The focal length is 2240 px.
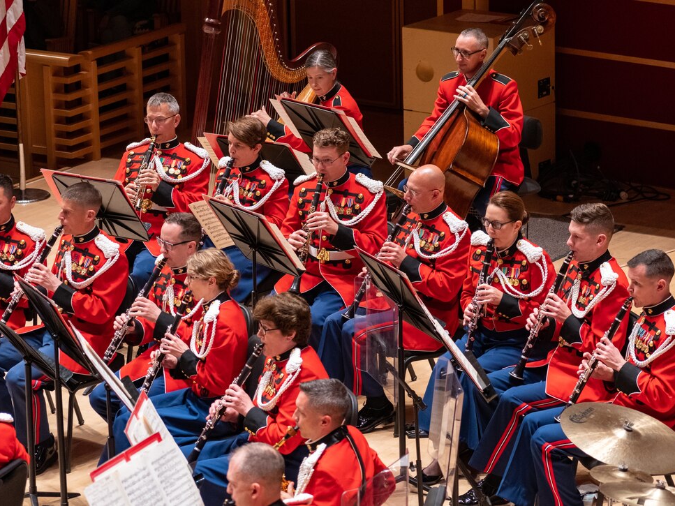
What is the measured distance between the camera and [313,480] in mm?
8547

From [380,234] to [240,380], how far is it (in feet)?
9.53

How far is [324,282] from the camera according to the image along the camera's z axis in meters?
12.9

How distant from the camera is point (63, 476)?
10.5 m

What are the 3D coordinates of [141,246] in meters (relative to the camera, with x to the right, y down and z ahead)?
(-1.26, -0.04, 14.35)

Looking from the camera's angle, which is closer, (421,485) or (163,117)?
(421,485)

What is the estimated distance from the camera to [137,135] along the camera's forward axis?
23.1 metres

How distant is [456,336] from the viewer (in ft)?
40.2

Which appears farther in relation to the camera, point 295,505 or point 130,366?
point 130,366

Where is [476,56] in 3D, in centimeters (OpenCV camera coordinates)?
(87, -123, 1402)

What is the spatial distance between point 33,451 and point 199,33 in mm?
14297

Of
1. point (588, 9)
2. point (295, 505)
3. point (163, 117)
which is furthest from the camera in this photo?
point (588, 9)

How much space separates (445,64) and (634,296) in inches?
356

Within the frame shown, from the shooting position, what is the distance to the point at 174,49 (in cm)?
2350

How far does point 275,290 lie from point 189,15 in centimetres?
1236

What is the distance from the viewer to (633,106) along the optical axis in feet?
64.2

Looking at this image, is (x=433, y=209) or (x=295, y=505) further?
(x=433, y=209)

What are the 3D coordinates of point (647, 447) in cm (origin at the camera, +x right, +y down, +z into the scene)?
(118, 74, 850)

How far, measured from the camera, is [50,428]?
41.6ft

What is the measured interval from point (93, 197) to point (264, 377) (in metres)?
2.47

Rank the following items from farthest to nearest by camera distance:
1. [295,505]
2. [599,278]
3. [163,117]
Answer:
[163,117] > [599,278] > [295,505]

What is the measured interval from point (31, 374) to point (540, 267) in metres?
2.56

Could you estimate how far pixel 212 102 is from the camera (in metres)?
25.3
